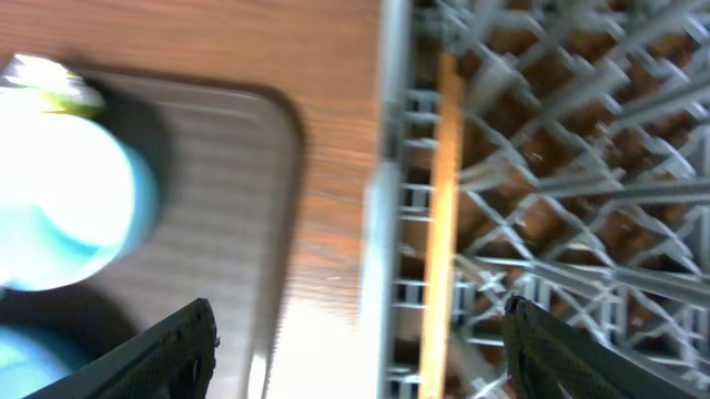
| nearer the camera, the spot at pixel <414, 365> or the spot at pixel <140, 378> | The spot at pixel <140, 378>. |
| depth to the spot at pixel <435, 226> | 24.7 cm. |
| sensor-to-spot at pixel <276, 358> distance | 27.1 cm. |
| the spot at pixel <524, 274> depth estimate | 24.3 cm. |
